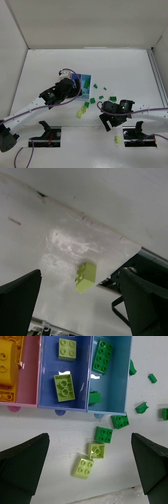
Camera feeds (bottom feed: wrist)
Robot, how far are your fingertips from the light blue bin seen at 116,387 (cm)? The fingertips are 17 centimetres from the light blue bin seen at 116,387.
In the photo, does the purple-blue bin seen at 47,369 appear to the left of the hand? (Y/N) Y
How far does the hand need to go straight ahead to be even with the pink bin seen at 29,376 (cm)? 14 centimetres along the approach axis.
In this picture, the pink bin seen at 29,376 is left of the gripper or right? My answer: left.
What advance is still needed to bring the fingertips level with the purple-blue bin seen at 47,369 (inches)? 6 inches ahead.
